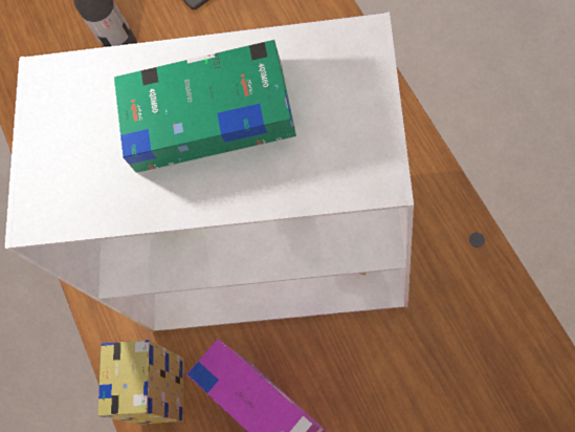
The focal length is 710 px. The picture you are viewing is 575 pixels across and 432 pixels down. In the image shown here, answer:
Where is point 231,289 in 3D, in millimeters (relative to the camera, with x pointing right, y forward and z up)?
(-89, 1140, -119)

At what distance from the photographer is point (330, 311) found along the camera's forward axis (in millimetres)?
1104

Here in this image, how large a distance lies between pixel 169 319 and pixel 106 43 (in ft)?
1.672

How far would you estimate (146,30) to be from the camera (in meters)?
1.343

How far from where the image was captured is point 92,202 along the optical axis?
72.9cm

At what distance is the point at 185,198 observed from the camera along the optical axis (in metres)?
0.715

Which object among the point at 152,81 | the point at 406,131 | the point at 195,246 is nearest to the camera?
the point at 152,81

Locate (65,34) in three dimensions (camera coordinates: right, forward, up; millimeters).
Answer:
(-418, 1367, 342)

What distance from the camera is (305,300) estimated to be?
111.6 centimetres

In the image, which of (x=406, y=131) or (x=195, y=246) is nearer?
(x=195, y=246)

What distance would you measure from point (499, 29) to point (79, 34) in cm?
137.2

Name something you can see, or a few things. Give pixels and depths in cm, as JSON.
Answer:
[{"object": "box", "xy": [140, 383], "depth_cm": 94.5}]

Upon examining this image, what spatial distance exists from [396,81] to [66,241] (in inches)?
14.58

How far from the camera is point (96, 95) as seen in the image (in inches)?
30.38

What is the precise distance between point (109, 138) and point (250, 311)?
456 millimetres

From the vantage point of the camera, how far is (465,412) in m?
1.027

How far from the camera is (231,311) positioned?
1128 millimetres
